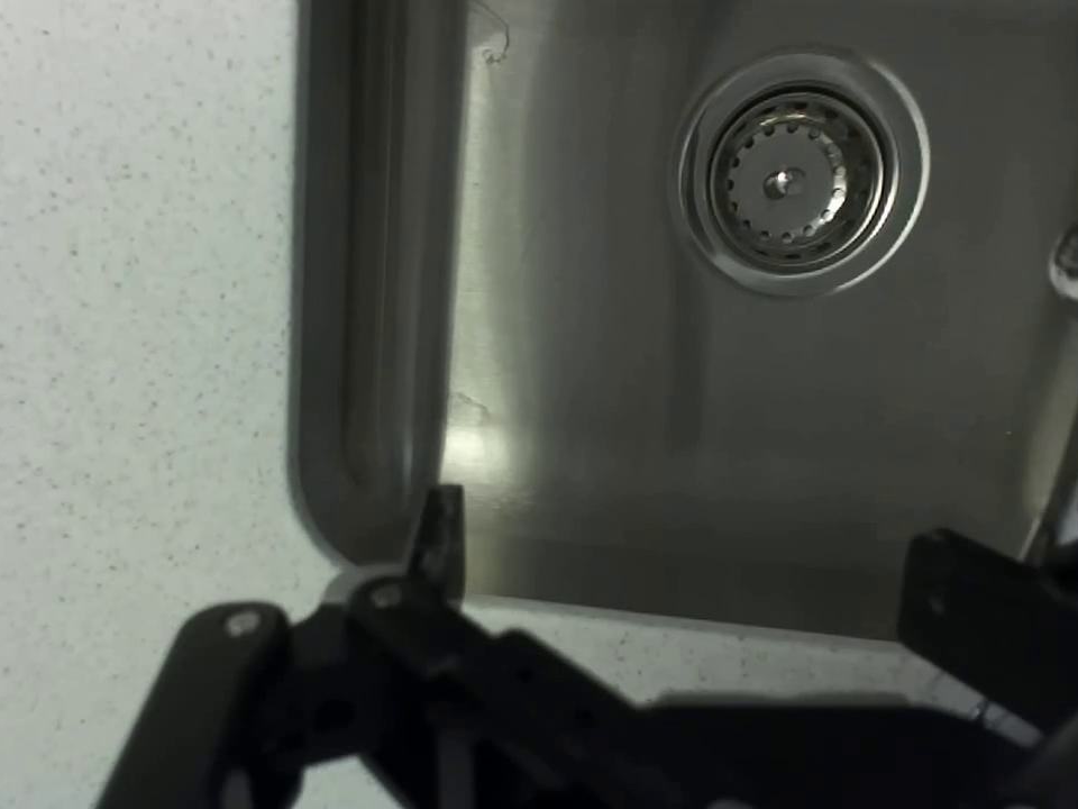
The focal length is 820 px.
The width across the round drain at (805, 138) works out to 0.12m.
